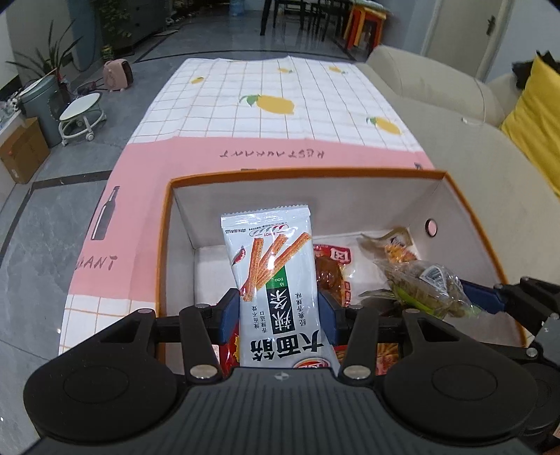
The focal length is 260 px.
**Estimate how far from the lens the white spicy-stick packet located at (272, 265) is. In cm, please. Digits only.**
15.5

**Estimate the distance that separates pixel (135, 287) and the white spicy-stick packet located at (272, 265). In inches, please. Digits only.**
7.7

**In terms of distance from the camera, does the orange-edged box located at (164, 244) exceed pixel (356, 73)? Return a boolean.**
false

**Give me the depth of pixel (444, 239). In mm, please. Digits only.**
267

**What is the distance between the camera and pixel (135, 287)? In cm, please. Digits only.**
26.0

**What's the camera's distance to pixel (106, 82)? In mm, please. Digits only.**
1301

